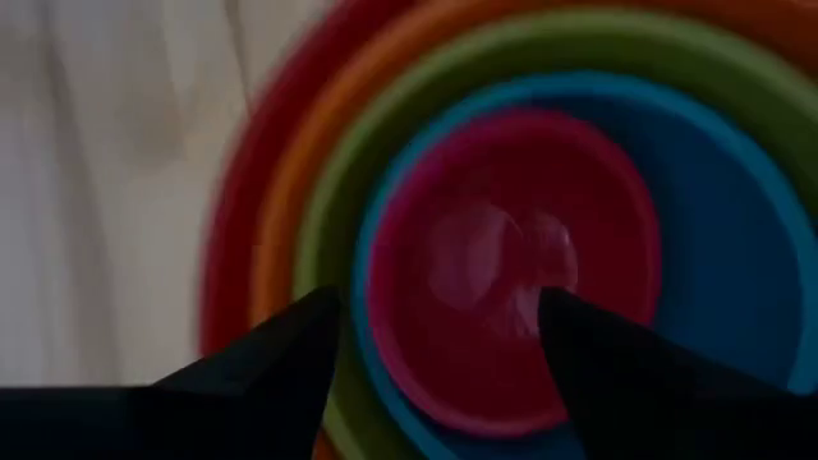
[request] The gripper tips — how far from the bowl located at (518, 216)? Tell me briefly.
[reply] Distance from the claw tips to the bowl located at (518, 216) is estimated at 6.0 centimetres.
